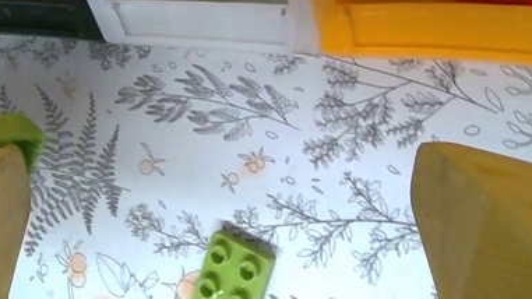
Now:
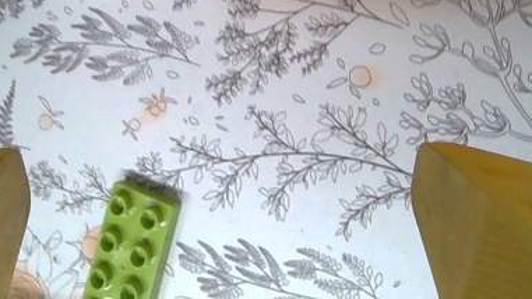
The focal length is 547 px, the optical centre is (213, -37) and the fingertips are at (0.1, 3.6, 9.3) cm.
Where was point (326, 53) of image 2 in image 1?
[421, 130]
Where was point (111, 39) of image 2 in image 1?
[213, 96]
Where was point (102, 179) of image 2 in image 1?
[200, 227]
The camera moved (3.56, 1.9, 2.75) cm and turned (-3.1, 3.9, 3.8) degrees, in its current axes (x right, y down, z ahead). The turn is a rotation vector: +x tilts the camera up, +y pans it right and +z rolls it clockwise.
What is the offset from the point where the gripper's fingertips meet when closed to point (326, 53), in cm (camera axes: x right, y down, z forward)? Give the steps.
Same point in image 1: (421, 130)
Lens distortion: small
Without the rotation = (421, 130) rotated by (3.1, -3.9, -3.8) degrees = (386, 82)
Parallax in x = 386 - 326 = 60 px
Pixels from centre = 386 - 213 = 173 px
Depth = (focal length * move right - pixels from centre * move ahead) / parallax = (547 * 3.56 - 173 * 2.75) / 60 = (1947.32 - 475.75) / 60 = 1471.57 / 60 = 24.5 cm
Right of the camera = (x - centre x) * depth / focal length = (326 - 213) * 24.5 / 547 = 5.1 cm
Down from the camera = (y - centre y) * depth / focal length = (53 - (-37)) * 24.5 / 547 = 4.0 cm
From the fingertips = (right, down, depth) - fingertips = (5.1, 4.0, 24.5) - (0.1, 3.6, 9.3) = (5.0, 0.4, 15.2) cm
Would the fingertips close on that exact spot? no
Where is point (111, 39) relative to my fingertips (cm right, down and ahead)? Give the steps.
Same point in image 1: (213, 96)
Lens distortion: small
Without the rotation = (213, 96) rotated by (3.1, -3.9, -3.8) degrees = (184, 66)
Parallax in x = 184 - 111 = 73 px
Pixels from centre = 184 - 213 = -29 px
Depth = (focal length * move right - pixels from centre * move ahead) / parallax = (547 * 3.56 - (-29) * 2.75) / 73 = (1947.32 - (-79.75)) / 73 = 2027.07 / 73 = 27.8 cm
Right of the camera = (x - centre x) * depth / focal length = (111 - 213) * 27.8 / 547 = -5.2 cm
Down from the camera = (y - centre y) * depth / focal length = (39 - (-37)) * 27.8 / 547 = 3.9 cm
From the fingertips = (right, down, depth) - fingertips = (-5.2, 3.9, 27.8) - (0.1, 3.6, 9.3) = (-5.3, 0.3, 18.5) cm
Would the fingertips close on that exact spot? no
